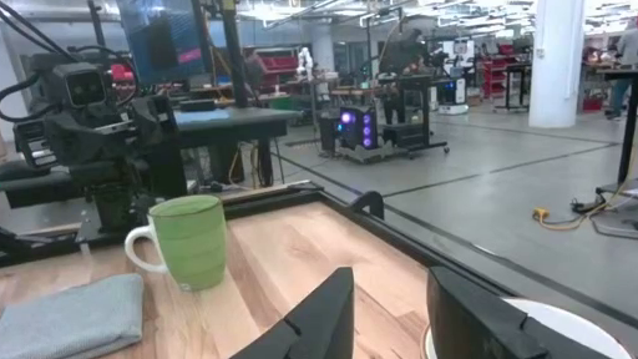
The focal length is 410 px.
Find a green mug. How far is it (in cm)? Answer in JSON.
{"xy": [185, 229], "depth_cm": 46.8}
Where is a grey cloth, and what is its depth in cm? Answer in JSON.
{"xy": [57, 329], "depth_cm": 41.2}
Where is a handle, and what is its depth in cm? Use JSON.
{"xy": [143, 232], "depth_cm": 48.2}
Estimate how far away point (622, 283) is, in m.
2.084
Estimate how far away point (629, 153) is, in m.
3.082
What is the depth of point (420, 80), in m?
4.826
